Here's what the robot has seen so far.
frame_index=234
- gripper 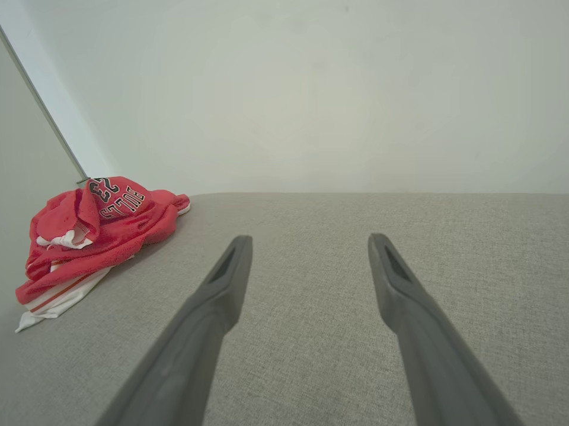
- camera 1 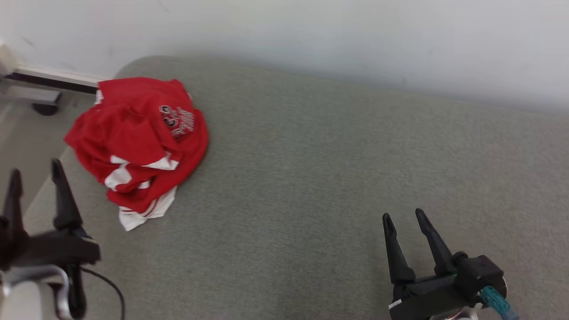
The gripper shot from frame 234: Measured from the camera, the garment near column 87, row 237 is 363 millimetres away.
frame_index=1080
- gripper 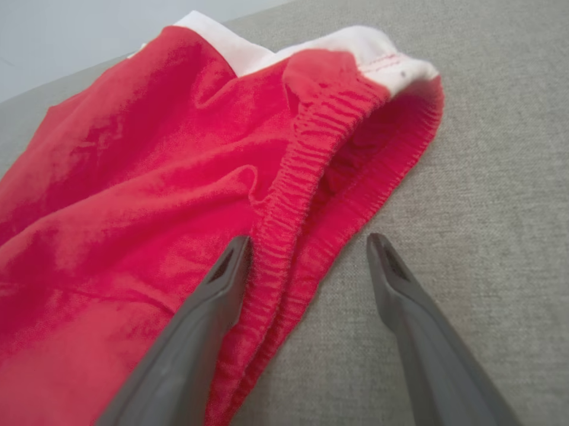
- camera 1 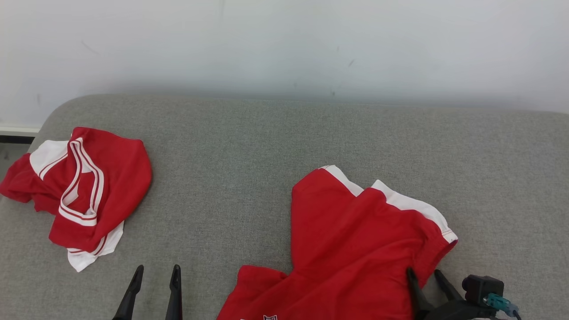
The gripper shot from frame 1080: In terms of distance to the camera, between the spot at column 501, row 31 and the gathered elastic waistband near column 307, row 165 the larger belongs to the spot at column 501, row 31.
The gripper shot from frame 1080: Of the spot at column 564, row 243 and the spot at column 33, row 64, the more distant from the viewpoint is the spot at column 33, row 64.
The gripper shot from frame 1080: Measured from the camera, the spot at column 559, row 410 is 59 millimetres away.
